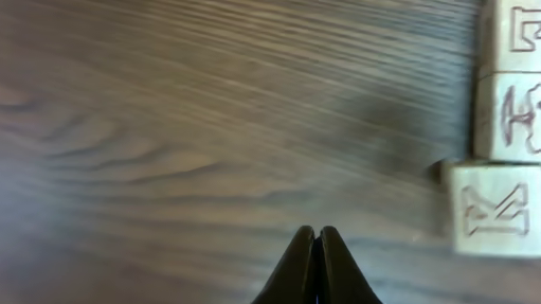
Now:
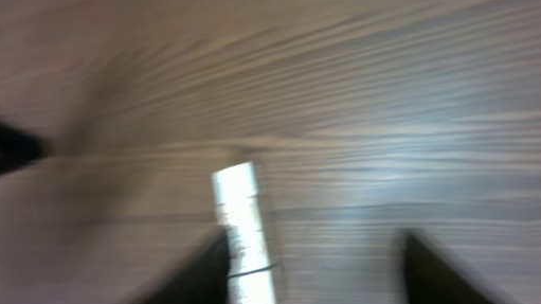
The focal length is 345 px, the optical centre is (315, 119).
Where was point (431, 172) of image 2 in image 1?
out of view
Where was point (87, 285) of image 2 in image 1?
[126, 94]
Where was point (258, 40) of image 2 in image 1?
out of view
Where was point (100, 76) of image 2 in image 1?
out of view
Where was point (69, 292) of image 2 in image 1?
[93, 97]
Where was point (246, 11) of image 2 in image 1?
out of view
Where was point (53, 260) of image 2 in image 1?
[72, 34]
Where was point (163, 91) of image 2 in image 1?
out of view
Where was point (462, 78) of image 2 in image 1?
out of view
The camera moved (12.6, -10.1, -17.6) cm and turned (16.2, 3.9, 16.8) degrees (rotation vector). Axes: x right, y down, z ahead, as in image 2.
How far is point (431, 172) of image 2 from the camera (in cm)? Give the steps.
In image 1: out of view, so can't triangulate
Depth ≈ 30.4 cm
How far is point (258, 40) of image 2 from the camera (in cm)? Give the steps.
In image 1: out of view, so can't triangulate
Depth ≈ 37.6 cm
